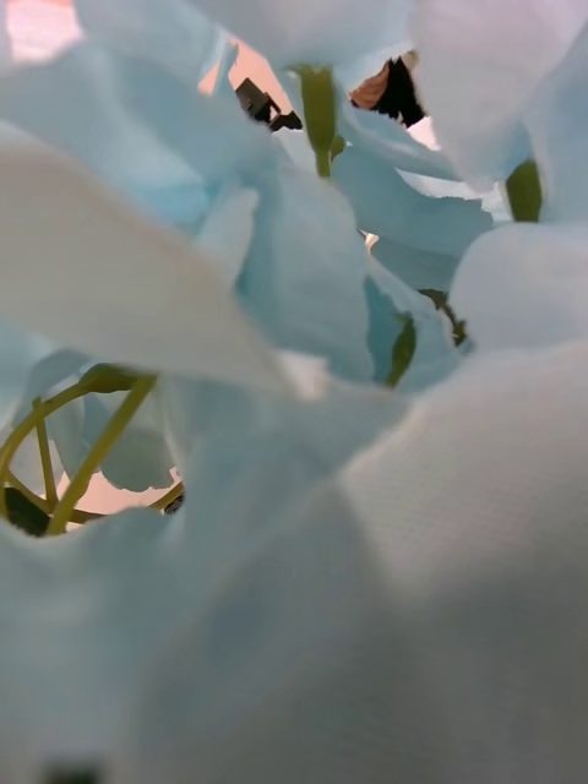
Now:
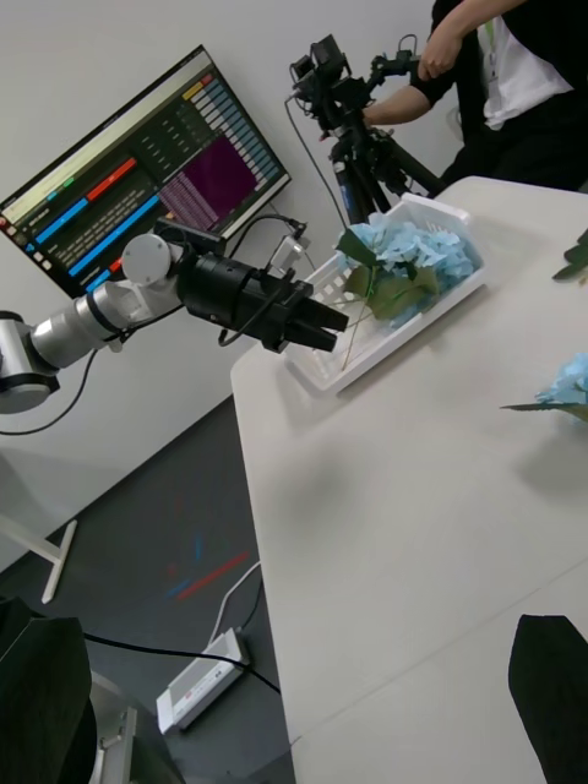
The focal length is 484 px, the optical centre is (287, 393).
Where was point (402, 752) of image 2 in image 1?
out of view
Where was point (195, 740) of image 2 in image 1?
out of view
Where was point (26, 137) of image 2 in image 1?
out of view
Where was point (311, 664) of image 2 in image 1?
out of view
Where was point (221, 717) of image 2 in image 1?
out of view
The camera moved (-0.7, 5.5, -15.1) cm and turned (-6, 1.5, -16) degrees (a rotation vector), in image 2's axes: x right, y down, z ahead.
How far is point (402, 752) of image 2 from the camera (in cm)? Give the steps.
In image 1: out of view, so can't triangulate
Depth by eye: about 40.4 cm
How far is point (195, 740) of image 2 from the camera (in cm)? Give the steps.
In image 1: out of view, so can't triangulate
Depth by eye: about 145.0 cm
